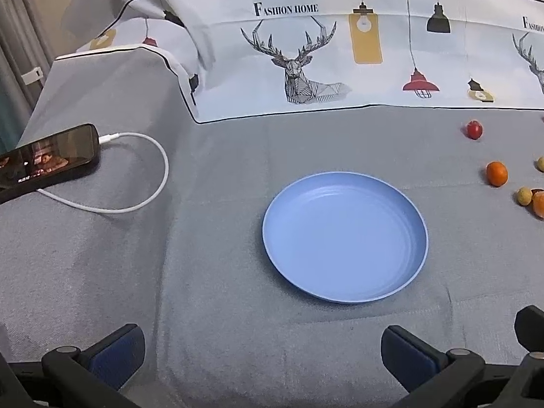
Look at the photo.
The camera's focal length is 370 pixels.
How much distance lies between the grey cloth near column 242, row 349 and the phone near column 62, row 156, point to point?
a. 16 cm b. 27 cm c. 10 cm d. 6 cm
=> b
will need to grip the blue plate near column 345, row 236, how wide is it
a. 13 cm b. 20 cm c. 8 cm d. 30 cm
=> b
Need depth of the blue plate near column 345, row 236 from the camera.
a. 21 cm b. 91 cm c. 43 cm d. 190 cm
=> c
